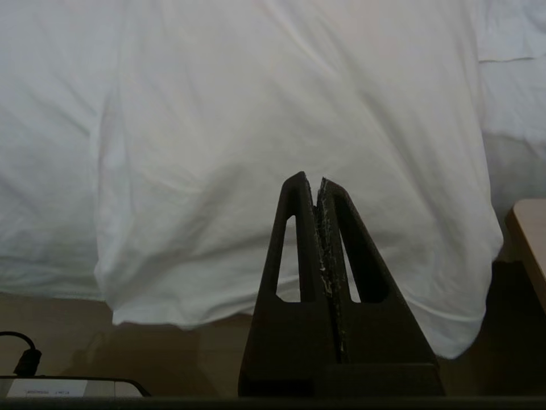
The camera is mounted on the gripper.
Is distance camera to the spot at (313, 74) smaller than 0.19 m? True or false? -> False.
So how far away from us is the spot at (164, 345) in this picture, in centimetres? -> 77.4 cm or so.
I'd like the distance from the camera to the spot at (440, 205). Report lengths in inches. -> About 12.4 in from the camera.
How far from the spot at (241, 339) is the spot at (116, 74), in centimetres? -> That's roughly 59.3 cm.
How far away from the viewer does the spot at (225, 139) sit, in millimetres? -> 307 mm or so.
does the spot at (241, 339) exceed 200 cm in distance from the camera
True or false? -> False.
